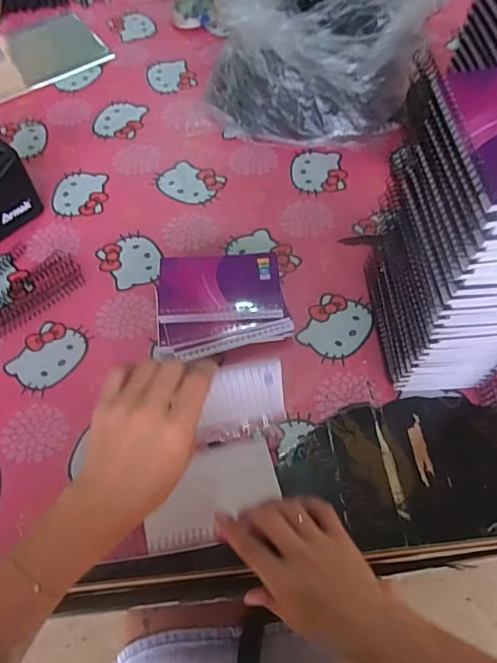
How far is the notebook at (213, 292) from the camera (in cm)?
50.8
